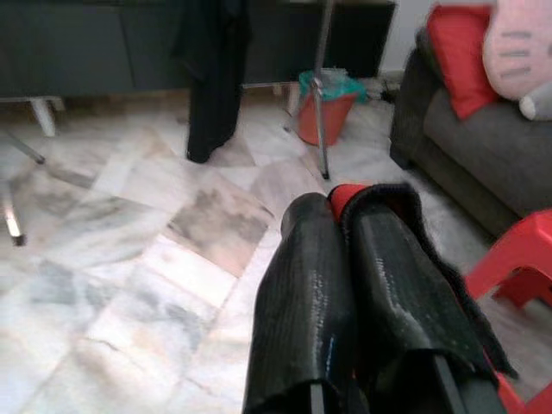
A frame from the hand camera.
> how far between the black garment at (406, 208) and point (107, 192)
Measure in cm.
I get 130 centimetres.
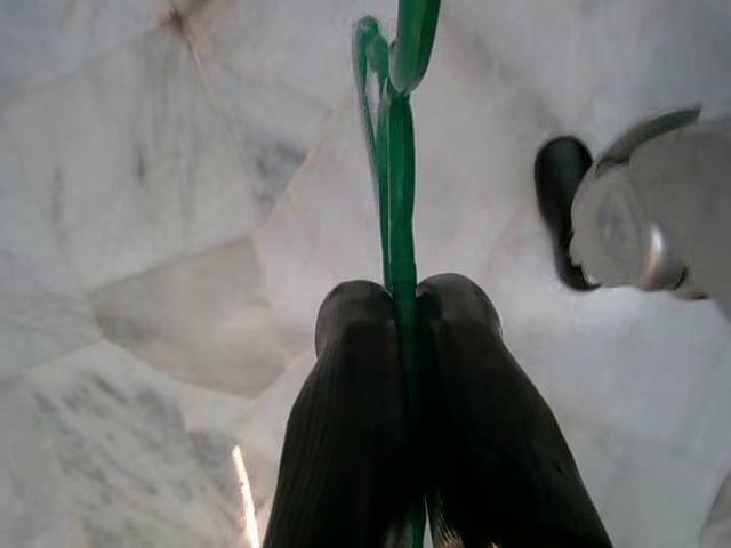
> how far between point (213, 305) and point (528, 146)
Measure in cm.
I get 50 centimetres.
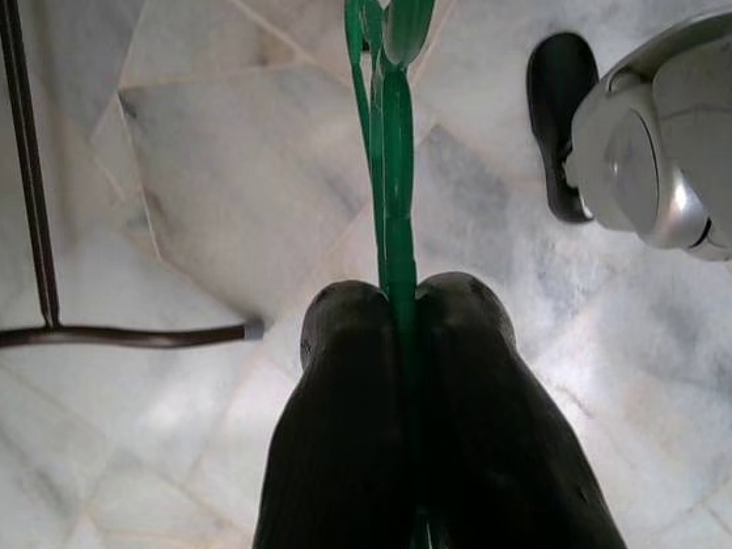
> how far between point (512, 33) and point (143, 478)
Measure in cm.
I get 77 centimetres.
